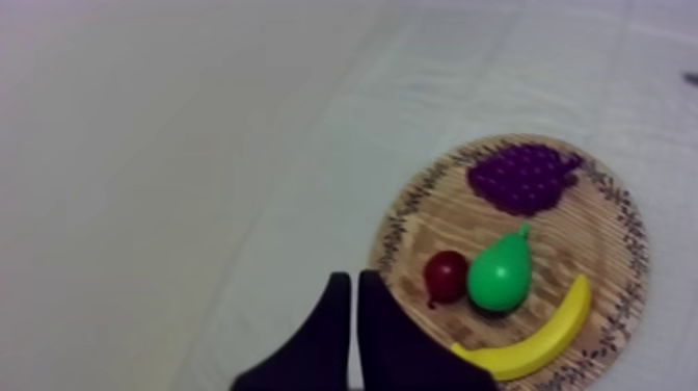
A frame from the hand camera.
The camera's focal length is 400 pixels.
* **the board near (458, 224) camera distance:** 476mm
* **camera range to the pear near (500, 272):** 365mm
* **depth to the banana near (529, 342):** 340mm
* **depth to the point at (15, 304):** 388mm
